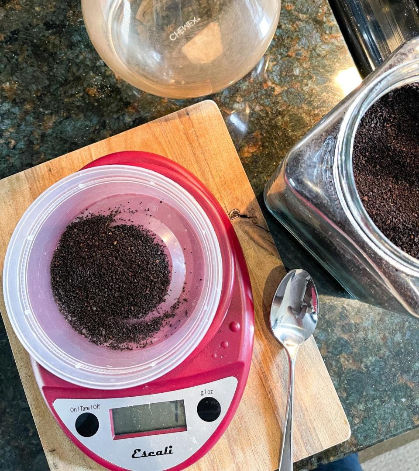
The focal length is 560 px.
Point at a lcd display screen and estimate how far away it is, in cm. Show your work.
Position in the image: (149, 418)
Opposite edges: (113, 421), (185, 414)
Apparent span = √((185 - 113)² + (421 - 414)²) = 72 px
Actual span ≈ 4.3 cm
Depth = focal length · actual span / apparent span = 560 · 4.3 / 72 = 33.4 cm
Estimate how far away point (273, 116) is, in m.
0.38
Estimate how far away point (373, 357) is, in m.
0.37
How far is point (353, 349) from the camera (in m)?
0.37
